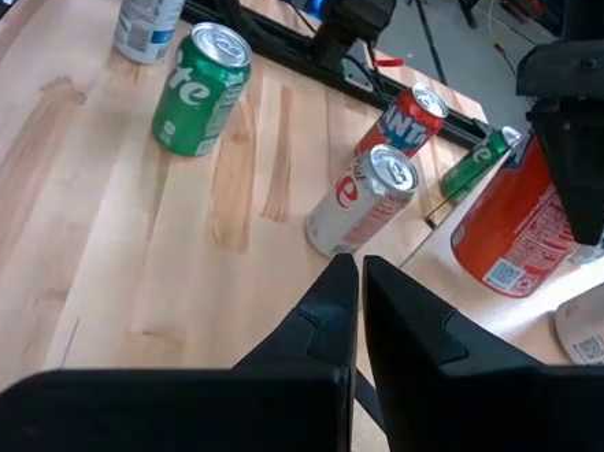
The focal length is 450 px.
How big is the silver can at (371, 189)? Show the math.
Actual span ≈ 12.8 cm
Edge pixels: (315, 246), (405, 156)
Span in the image = √((405 − 315)² + (246 − 156)²) = 127 px
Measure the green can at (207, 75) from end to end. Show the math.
Actual span ≈ 12.4 cm
Edge pixels: (174, 151), (228, 29)
Span in the image = √((228 − 174)² + (151 − 29)²) = 133 px
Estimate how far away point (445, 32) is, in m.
3.88
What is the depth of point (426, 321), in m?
0.07
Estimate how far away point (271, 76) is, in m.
0.61
